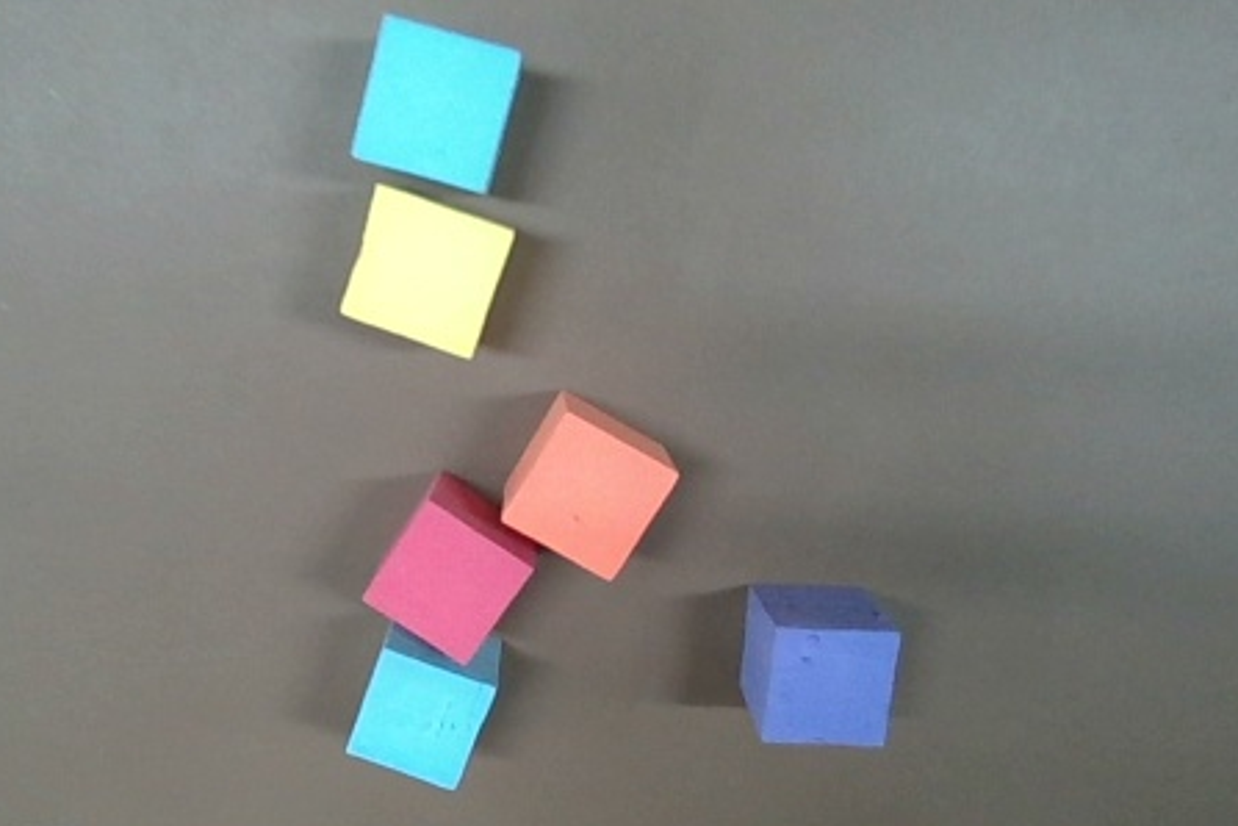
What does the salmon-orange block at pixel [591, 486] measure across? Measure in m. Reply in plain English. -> The true width of the salmon-orange block at pixel [591, 486] is 0.065 metres.
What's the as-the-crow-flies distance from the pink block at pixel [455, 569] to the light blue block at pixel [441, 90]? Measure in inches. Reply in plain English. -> The distance from the pink block at pixel [455, 569] to the light blue block at pixel [441, 90] is 8.4 inches.
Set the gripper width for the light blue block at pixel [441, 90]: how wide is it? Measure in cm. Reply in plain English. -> Side to side, the width of the light blue block at pixel [441, 90] is about 5.9 centimetres.
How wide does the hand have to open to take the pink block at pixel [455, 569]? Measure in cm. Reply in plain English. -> The pink block at pixel [455, 569] measures 6.0 centimetres across.
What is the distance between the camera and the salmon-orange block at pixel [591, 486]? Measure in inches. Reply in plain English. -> The salmon-orange block at pixel [591, 486] lies at roughly 19.3 inches from the camera.
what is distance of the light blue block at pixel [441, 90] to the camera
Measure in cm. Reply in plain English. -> The depth of the light blue block at pixel [441, 90] is 44.9 centimetres.
